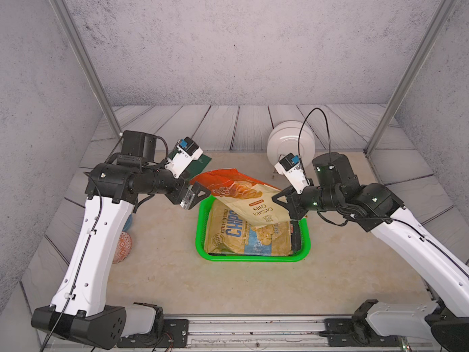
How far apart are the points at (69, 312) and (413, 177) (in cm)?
111.7
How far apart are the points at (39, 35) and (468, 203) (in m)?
1.32
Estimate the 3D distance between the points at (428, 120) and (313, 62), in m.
0.45
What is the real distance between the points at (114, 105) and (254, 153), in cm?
65.5
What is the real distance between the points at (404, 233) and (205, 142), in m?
0.93
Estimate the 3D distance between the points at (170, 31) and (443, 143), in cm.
97.5
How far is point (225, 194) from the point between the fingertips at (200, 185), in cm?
7.7
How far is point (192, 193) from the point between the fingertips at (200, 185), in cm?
10.2
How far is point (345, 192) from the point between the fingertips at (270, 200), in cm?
21.9
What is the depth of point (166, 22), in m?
0.84
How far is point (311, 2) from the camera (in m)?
0.80
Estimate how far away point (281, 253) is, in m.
0.80
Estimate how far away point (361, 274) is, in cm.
85.8
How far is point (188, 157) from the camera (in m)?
0.58
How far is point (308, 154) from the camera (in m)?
1.06
